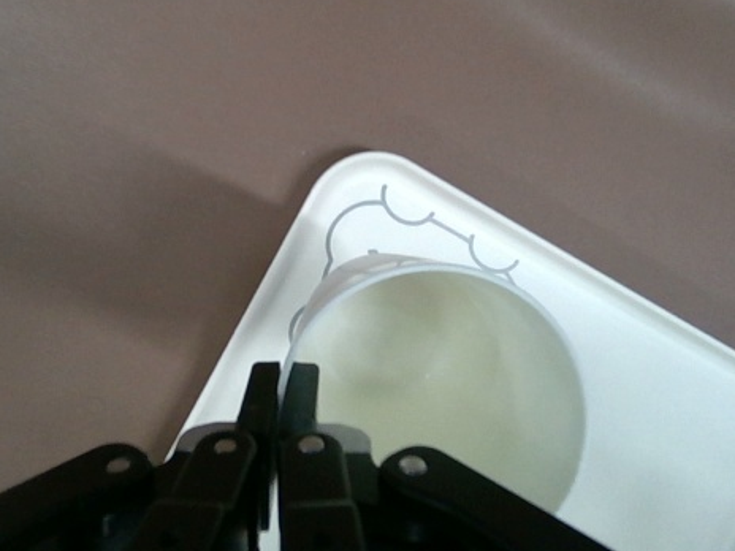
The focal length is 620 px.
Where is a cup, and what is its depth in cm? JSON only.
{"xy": [441, 357], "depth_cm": 22.2}
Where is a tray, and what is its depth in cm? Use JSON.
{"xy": [702, 444], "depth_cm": 31.2}
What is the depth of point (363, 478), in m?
0.114
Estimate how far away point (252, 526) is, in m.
0.118
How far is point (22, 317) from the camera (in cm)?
26.0
